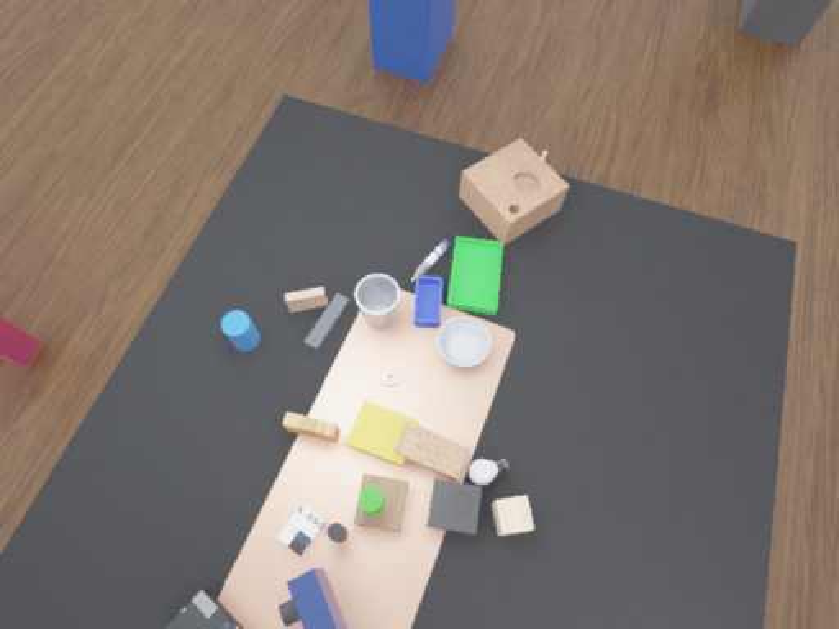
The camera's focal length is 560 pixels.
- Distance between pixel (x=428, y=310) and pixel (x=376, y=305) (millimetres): 90 millimeters
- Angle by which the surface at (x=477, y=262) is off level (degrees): 0 deg
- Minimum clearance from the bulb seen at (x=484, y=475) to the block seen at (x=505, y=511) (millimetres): 27 millimeters
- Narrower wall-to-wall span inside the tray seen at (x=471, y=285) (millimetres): 78 millimeters
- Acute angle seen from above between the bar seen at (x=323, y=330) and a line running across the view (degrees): 62 deg
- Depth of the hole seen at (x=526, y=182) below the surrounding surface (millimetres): 12 millimeters
